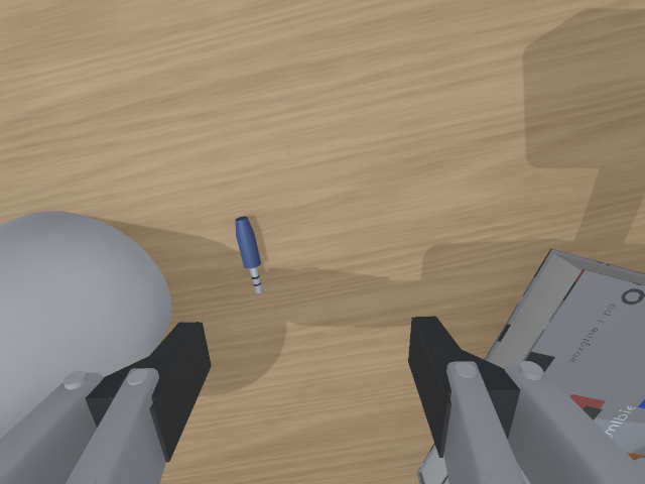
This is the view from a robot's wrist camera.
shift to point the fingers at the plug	25 mm to the left and 15 mm up
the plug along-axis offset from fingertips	38 mm
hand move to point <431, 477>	68 mm to the right, 130 mm down and 41 mm forward
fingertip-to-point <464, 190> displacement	62 mm to the right, 38 mm up and 47 mm forward
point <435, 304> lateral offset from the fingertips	58 mm to the right
